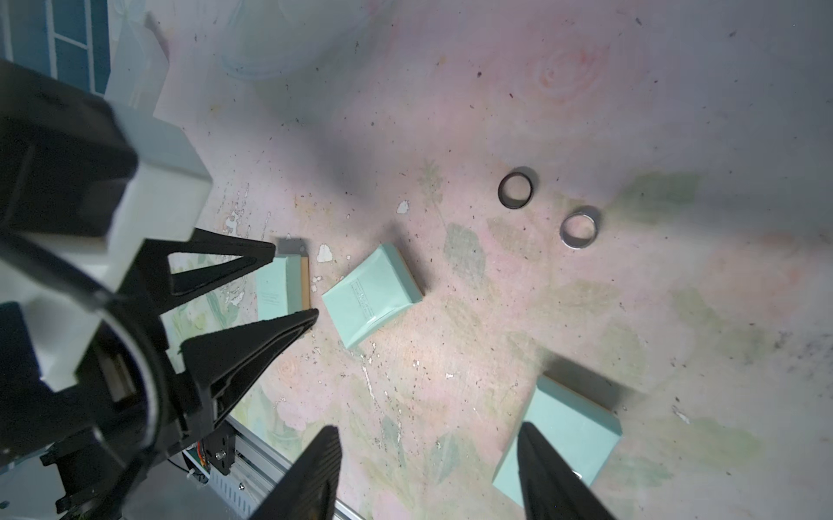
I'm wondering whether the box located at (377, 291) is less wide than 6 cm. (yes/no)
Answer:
Yes
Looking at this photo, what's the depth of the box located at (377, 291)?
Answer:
23.5 cm
